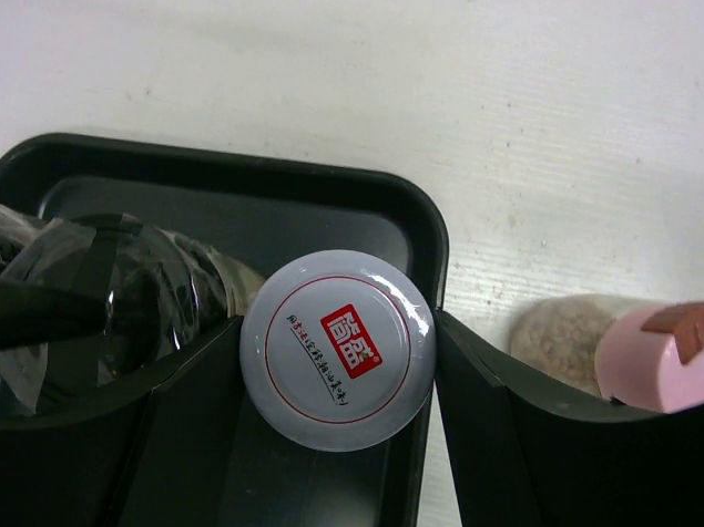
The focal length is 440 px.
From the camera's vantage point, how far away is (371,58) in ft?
0.823

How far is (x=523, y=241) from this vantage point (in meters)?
0.232

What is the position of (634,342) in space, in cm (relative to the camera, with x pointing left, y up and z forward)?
(-8.7, -2.4, 13.2)

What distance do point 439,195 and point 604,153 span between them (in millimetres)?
94

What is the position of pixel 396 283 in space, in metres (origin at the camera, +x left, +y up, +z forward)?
(-0.013, -0.006, 0.132)

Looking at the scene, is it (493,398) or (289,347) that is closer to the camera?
(493,398)

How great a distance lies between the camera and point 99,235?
12.6 cm

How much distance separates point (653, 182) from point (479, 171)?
0.094 meters

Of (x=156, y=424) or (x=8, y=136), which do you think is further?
(x=8, y=136)

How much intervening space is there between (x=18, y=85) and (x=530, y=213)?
0.999 feet

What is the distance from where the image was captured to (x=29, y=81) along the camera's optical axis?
0.257 metres

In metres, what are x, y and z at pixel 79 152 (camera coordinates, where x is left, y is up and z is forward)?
(0.143, 0.058, 0.228)

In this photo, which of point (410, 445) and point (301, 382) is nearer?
point (301, 382)

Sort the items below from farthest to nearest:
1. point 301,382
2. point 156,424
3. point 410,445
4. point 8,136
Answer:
point 8,136 > point 410,445 > point 301,382 > point 156,424

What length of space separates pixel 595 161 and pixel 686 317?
14.1cm

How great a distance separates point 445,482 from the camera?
0.217m

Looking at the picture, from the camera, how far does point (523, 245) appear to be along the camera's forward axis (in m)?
0.232

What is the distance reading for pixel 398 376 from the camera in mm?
126

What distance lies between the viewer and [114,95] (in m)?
0.253

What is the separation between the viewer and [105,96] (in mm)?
254

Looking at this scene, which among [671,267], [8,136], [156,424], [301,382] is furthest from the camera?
[8,136]

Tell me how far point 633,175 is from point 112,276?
0.253 m

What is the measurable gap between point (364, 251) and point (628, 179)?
149 mm
